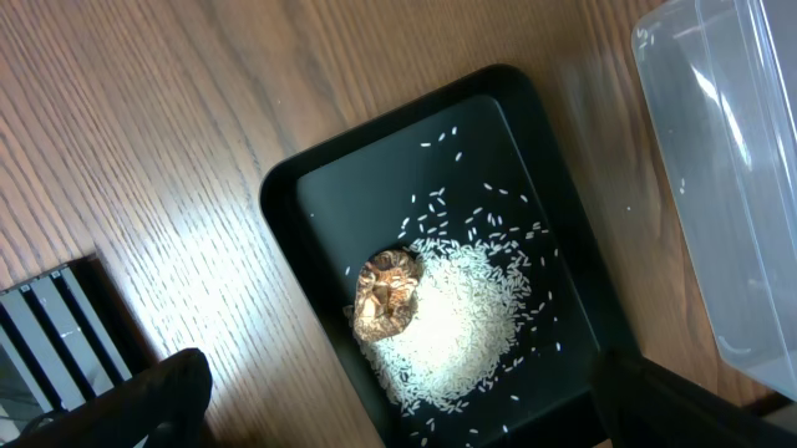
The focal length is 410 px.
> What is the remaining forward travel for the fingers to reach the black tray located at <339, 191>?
Around 7.7 in to go.
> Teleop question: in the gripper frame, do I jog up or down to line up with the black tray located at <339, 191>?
Move the gripper down.
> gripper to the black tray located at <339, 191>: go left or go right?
I'm going with left.
